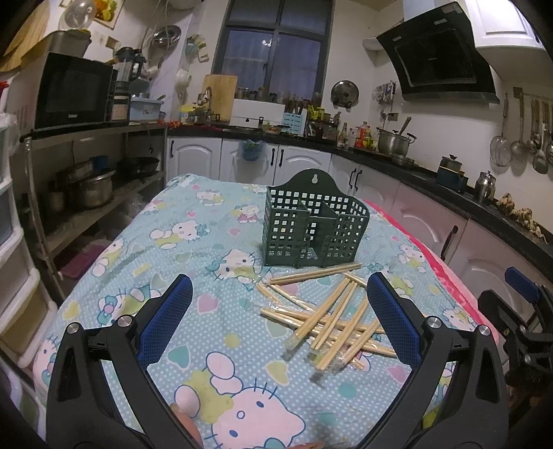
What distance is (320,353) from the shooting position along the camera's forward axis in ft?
0.646

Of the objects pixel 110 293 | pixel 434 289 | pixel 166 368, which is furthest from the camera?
pixel 434 289

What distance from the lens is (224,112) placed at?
69.69 inches

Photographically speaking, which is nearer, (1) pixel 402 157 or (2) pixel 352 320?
(2) pixel 352 320

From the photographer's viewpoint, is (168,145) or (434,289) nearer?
(434,289)

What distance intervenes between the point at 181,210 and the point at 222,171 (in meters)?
1.062

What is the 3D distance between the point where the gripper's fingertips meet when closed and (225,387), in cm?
13.8

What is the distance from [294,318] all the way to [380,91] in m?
2.209

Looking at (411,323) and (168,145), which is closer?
(411,323)

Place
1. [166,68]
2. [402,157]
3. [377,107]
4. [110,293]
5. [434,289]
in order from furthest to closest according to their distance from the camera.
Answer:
1. [377,107]
2. [166,68]
3. [402,157]
4. [434,289]
5. [110,293]

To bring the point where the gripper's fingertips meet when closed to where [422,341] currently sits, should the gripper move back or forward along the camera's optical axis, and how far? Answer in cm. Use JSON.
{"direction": "back", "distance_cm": 7.5}

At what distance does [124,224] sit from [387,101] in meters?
2.282

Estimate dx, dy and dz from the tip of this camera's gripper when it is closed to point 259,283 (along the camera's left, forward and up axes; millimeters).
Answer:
(26, 183, -61)

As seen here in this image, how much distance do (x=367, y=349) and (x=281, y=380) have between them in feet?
0.369

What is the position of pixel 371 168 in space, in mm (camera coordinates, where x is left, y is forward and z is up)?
(-501, 1017, 270)

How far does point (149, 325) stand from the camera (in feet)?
0.214

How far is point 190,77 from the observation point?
148.9cm

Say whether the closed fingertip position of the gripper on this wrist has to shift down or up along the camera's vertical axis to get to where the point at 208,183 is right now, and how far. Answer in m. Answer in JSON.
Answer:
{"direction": "up", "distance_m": 0.163}

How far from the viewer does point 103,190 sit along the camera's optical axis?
2.333 ft

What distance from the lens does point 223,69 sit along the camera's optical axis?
68.43 inches

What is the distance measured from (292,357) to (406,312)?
0.176 meters

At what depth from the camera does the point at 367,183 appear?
1.057 metres

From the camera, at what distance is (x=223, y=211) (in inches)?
21.32

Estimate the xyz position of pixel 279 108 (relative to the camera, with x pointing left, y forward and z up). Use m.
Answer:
(-0.035, 1.844, 1.068)

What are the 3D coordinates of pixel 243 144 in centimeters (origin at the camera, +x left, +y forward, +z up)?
(21.9, 136.0, 50.8)

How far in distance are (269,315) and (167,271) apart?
172mm

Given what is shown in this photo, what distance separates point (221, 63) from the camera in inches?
66.92
